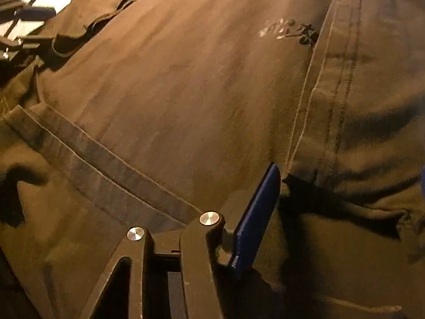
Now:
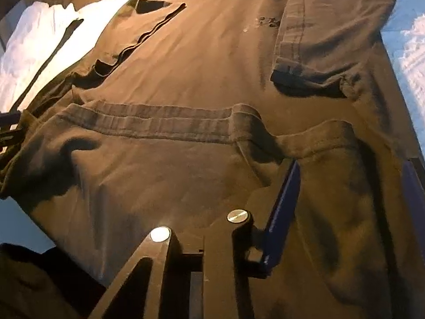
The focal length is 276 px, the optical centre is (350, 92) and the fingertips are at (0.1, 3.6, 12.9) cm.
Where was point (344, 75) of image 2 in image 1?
[408, 205]
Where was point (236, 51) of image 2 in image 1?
[239, 76]
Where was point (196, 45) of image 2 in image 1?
[183, 41]
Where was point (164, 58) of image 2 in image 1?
[137, 52]
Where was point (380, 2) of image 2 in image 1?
out of view
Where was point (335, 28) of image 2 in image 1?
[405, 83]
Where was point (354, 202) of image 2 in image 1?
out of view
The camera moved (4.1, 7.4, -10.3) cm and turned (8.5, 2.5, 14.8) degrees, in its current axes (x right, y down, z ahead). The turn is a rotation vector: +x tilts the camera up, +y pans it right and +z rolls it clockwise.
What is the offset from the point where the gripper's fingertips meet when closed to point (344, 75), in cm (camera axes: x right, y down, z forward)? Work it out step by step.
In image 1: (408, 205)
Lens distortion: large, but it has little effect on this depth
With the camera's turn undone = (408, 205) rotated by (-8.5, -2.5, -14.8) degrees = (433, 235)
Disparity in y = 235 - 75 = 160 px
Pixels from centre = 235 - 92 = 143 px
Depth = (focal length * move down - pixels from centre * move ahead) / disparity = (276 * 7.4 - 143 * (-10.3)) / 160 = (2042.4 - (-1472.9)) / 160 = 3515.3 / 160 = 22.0 cm
Right of the camera = (x - centre x) * depth / focal length = (344 - 350) * 22.0 / 276 = -0.5 cm
Down from the camera = (y - centre y) * depth / focal length = (75 - 92) * 22.0 / 276 = -1.4 cm
Offset = (right, down, depth) - fingertips = (-0.5, -1.4, 22.0) - (0.1, 3.6, 12.9) = (-0.6, -5.0, 9.1) cm
Is that point where the fingertips would close? no
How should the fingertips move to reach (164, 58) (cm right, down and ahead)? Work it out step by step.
In image 1: (137, 52)
Lens distortion: too large to triangulate
Depth by eye ~ 25.3 cm
Right of the camera ~ -20.7 cm
Down from the camera ~ -3.8 cm
Offset = (right, down, depth) - fingertips = (-20.7, -3.8, 25.3) - (0.1, 3.6, 12.9) = (-20.8, -7.4, 12.4) cm
Is that point where the fingertips would close? no
